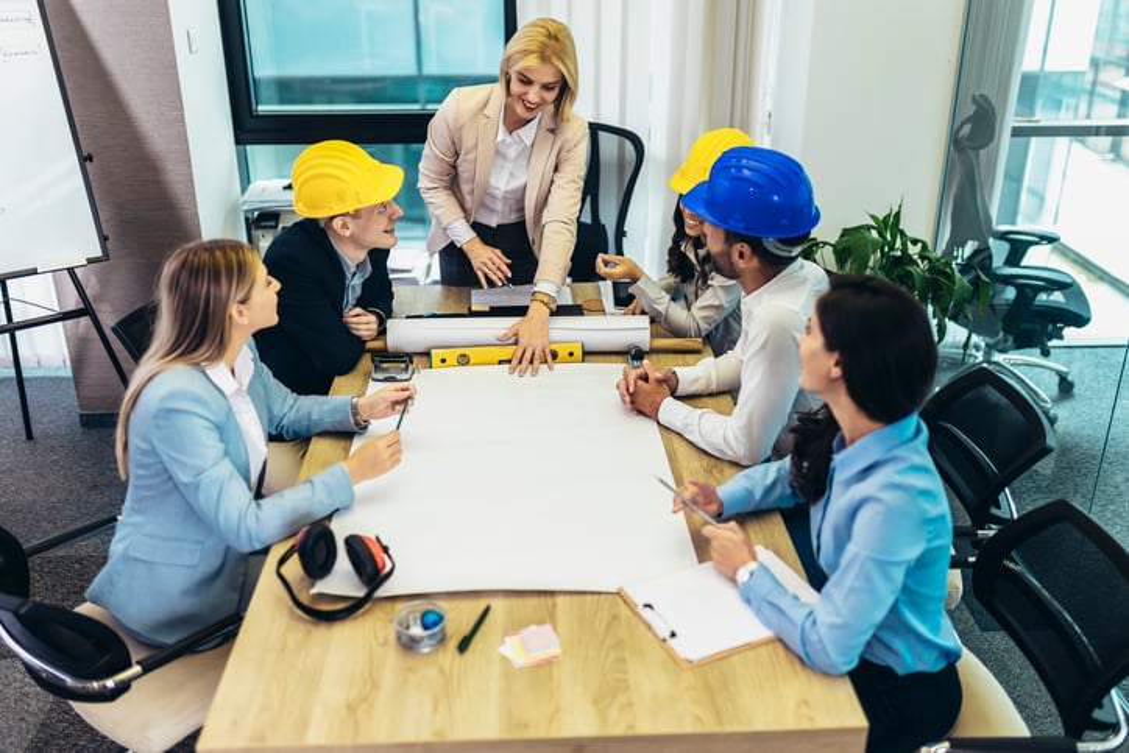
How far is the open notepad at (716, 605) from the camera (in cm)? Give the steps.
Edges: (649, 629), (805, 581)
Real size parallel to the image plane ≈ 23.8 cm
Size in the image = √((805 − 649)² + (629 − 581)²) = 163 px
Focal length ≈ 980 px
Distance = focal length × real size / size in the image = 980 × 23.8 / 163 = 143.1 cm
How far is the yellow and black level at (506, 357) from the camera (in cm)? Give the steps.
Edges: (429, 357), (584, 352)
Real size parallel to the image plane ≈ 36.6 cm
Size in the image = √((584 − 429)² + (357 − 352)²) = 155 px
Distance = focal length × real size / size in the image = 980 × 36.6 / 155 = 231.4 cm
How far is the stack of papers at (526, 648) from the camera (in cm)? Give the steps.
Edges: (500, 653), (558, 637)
Real size parallel to the image plane ≈ 8.4 cm
Size in the image = √((558 − 500)² + (653 − 637)²) = 60 px
Distance = focal length × real size / size in the image = 980 × 8.4 / 60 = 137.2 cm
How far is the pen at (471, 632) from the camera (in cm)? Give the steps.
Edges: (489, 604), (459, 653)
Real size parallel to the image plane ≈ 8.1 cm
Size in the image = √((489 − 459)² + (653 − 604)²) = 57 px
Distance = focal length × real size / size in the image = 980 × 8.1 / 57 = 139.3 cm
